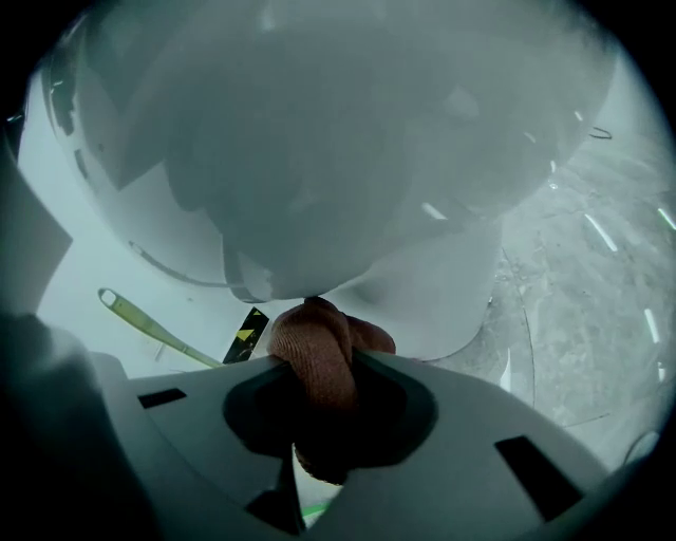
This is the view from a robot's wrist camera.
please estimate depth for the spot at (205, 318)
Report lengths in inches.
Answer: 18.6
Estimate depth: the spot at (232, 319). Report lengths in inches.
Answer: 21.5
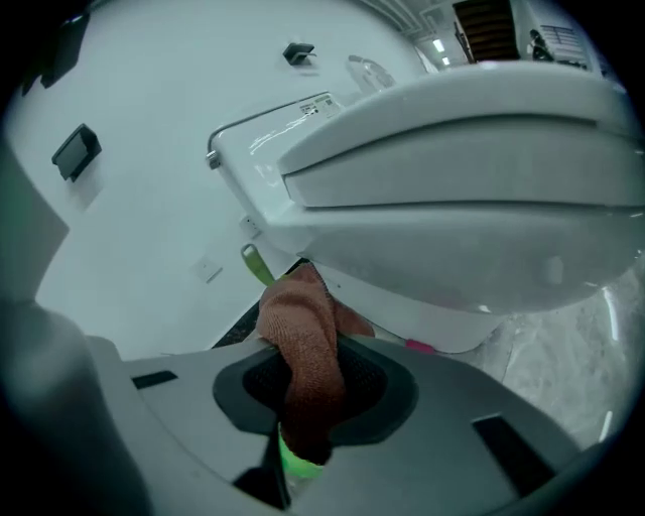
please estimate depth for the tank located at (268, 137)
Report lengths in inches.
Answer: 10.9
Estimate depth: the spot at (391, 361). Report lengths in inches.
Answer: 2.4
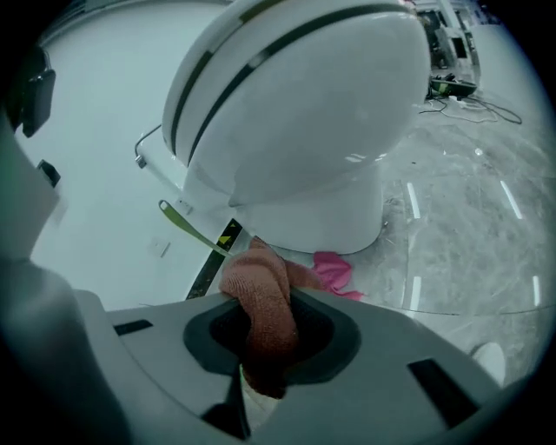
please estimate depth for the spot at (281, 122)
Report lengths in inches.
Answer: 3.4
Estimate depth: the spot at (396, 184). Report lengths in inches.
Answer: 13.6
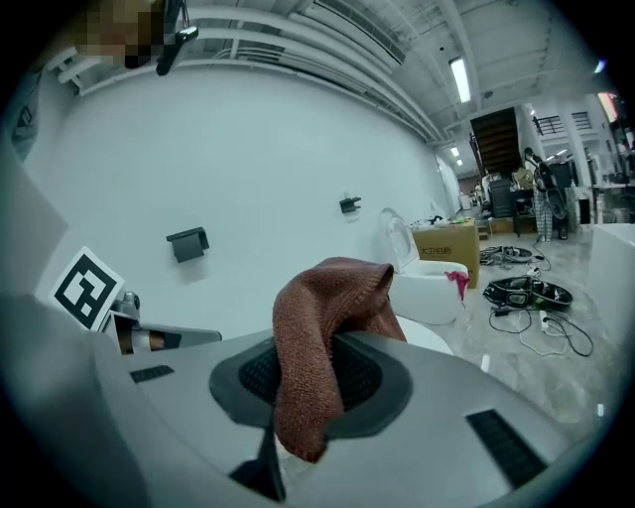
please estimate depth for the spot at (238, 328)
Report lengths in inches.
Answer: 29.4
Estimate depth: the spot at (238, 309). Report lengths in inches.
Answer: 29.8
